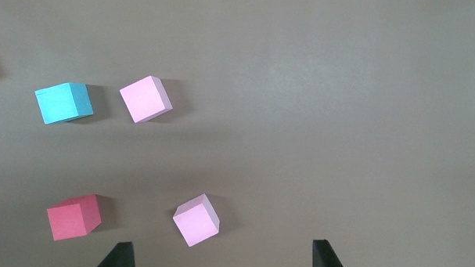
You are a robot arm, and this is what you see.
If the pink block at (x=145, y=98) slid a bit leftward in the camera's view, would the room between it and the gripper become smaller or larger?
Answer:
larger
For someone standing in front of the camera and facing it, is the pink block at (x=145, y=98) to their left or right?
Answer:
right
